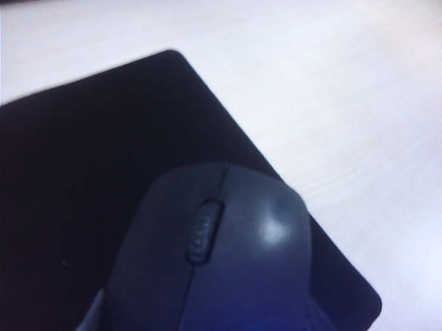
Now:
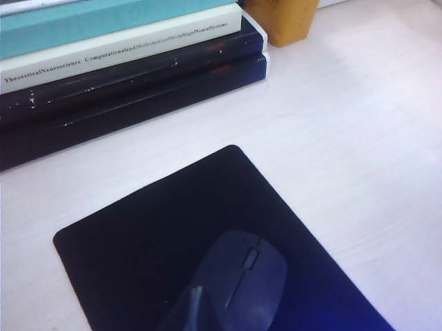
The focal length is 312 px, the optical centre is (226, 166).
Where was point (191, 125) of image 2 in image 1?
[110, 16]
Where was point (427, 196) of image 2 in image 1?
[397, 129]
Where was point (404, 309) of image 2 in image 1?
[377, 256]
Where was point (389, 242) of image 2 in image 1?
[360, 180]
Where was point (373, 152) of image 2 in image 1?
[342, 77]
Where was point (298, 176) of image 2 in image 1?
[256, 98]
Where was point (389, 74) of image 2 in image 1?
out of view
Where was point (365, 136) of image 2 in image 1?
[333, 58]
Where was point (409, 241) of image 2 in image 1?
[380, 178]
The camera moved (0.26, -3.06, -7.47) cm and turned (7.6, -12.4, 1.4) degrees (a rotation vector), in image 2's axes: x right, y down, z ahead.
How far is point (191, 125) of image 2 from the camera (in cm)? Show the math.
In image 1: (110, 16)
Lens distortion: small
With the camera's turn undone = (110, 16) rotated by (-7.6, 12.4, -1.4) degrees = (183, 72)
Shift in y = 72 - 125 = -53 px
Pixels from centre = 72 - 166 = -94 px
Depth = (focal length × move down - pixels from centre × move ahead) / shift = (312 × (-3.06) - (-94) × (-7.47)) / (-53) = (-954.72 - 702.18) / (-53) = -1656.9 / (-53) = 31.3 cm
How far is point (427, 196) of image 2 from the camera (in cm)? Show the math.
In image 1: (397, 129)
Lens distortion: small
With the camera's turn undone = (397, 129) rotated by (-7.6, 12.4, -1.4) degrees = (496, 162)
Shift in x = 496 - 427 = 69 px
Pixels from centre = 496 - 226 = 270 px
Depth = (focal length × move right - pixels from centre × move ahead) / shift = (312 × 0.26 - 270 × (-7.47)) / 69 = (81.12 - (-2016.9)) / 69 = 2098.02 / 69 = 30.4 cm
